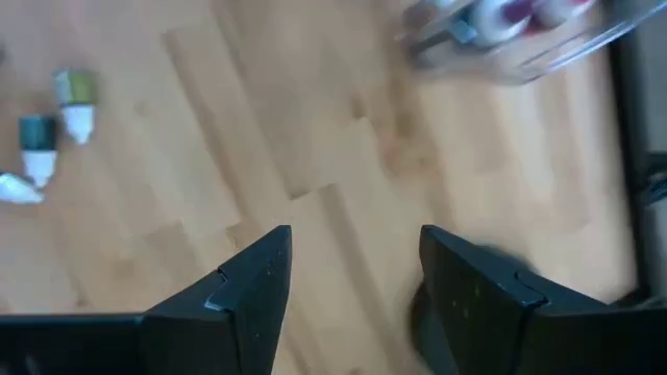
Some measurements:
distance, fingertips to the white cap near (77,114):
8.9 inches
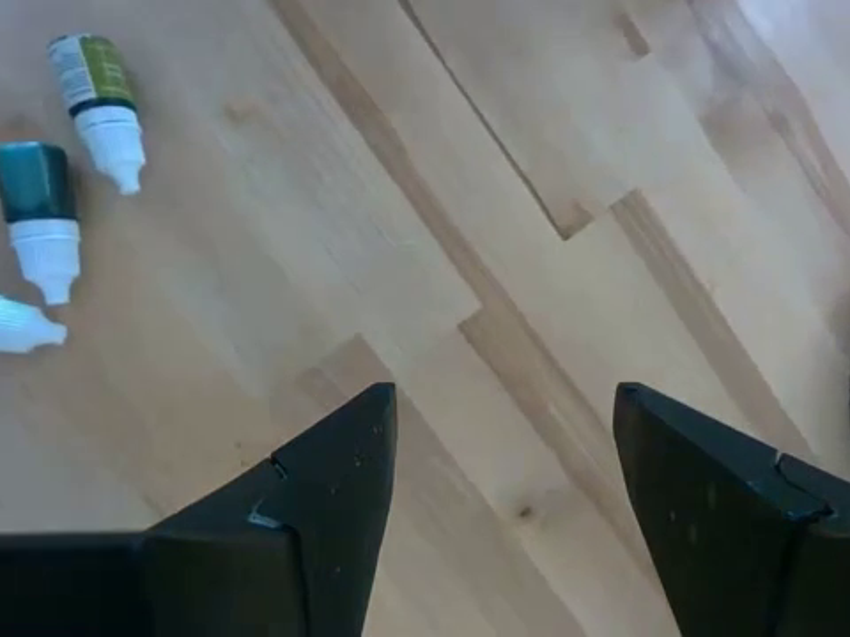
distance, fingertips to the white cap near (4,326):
6.2 inches
